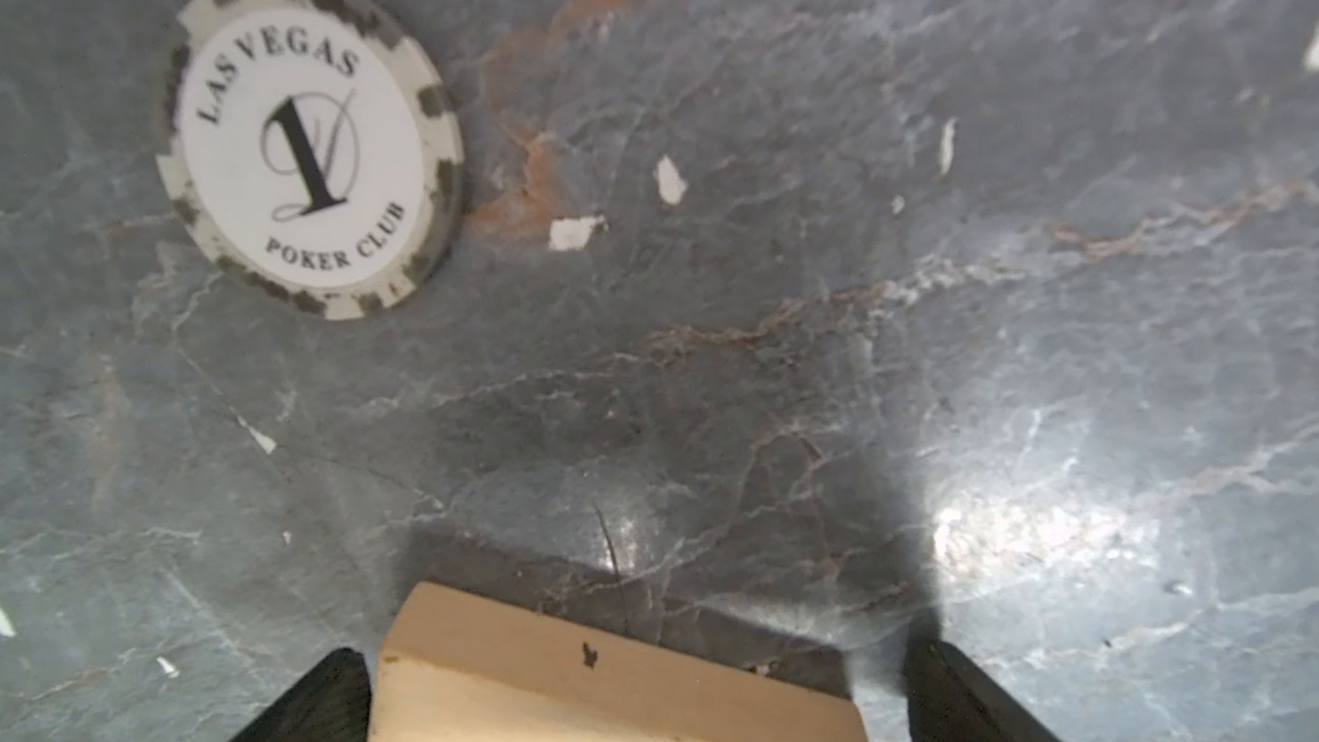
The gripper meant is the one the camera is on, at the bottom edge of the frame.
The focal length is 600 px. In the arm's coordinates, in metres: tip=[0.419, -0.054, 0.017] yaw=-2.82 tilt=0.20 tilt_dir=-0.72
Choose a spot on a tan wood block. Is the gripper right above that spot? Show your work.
Tan wood block: at (549, 720)
Going straight down, the gripper lands at: (635, 692)
Offset right in the picture ≈ -0.012 m
Offset up in the picture ≈ 0.001 m
Picture right, in the arm's axes = (cos(yaw), sin(yaw)) = (cos(-2.82), sin(-2.82)) = (-0.949, -0.316)
Picture up, in the arm's axes = (-sin(yaw), cos(yaw)) = (0.316, -0.949)
Move = offset right × picture right + offset up × picture up = -0.012 × (-0.949, -0.316) + 0.001 × (0.316, -0.949) = (0.012, 0.003) m
New position = tip + move = (0.419, -0.054) + (0.012, 0.003) = (0.431, -0.051) m
Distance to move = √(0.012² + 0.003²) = 0.012 m
Lined up (within 0.02 m)? 0.012 < 0.02, so yes
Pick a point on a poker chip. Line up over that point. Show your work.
Poker chip: at (306, 122)
Going straight down, the gripper lands at: (635, 692)
Offset right in the picture ≈ -0.041 m
Offset up in the picture ≈ 0.079 m
Picture right, in the arm's axes = (cos(yaw), sin(yaw)) = (cos(-2.82), sin(-2.82)) = (-0.949, -0.316)
Picture up, in the arm's axes = (-sin(yaw), cos(yaw)) = (0.316, -0.949)
Move = offset right × picture right + offset up × picture up = -0.041 × (-0.949, -0.316) + 0.079 × (0.316, -0.949) = (0.064, -0.062) m
New position = tip + move = (0.419, -0.054) + (0.064, -0.062) = (0.483, -0.116) m
Distance to move = √(0.064² + (-0.062)²) = 0.089 m
Lined up already (within 0.02 m)? 0.089 ≥ 0.02, so no
